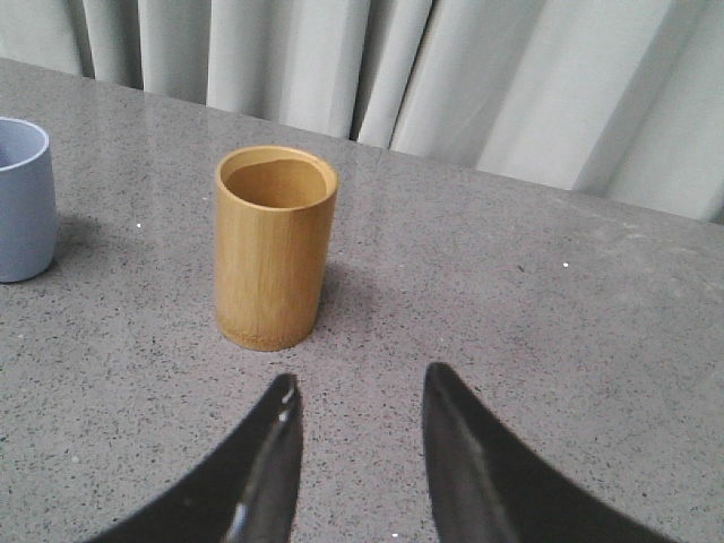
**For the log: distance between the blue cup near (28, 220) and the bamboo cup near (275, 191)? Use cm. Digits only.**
17.2

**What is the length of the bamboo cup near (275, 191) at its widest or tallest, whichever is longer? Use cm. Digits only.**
14.7

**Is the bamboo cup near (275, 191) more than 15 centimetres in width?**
No

